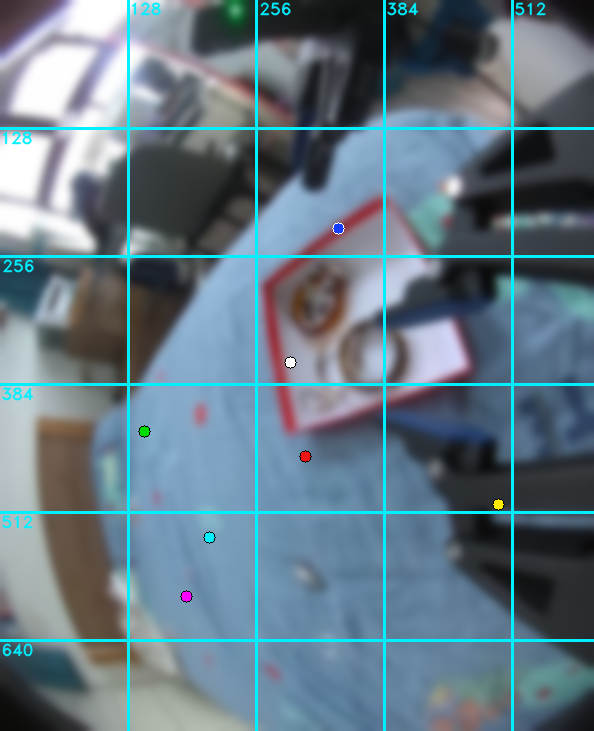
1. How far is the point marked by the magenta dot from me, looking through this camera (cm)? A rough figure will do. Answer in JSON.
{"estimate_cm": 52}
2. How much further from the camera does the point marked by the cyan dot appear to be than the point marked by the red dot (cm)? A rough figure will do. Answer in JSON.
{"estimate_cm": 13}
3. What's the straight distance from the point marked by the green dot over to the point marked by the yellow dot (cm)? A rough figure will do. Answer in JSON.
{"estimate_cm": 95}
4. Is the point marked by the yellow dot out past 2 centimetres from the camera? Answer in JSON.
{"estimate": true}
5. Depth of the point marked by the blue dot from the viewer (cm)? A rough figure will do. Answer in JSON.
{"estimate_cm": 30}
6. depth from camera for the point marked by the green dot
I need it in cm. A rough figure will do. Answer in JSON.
{"estimate_cm": 80}
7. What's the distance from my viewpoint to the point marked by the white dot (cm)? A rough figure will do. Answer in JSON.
{"estimate_cm": 35}
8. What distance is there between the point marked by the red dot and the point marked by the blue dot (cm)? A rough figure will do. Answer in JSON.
{"estimate_cm": 27}
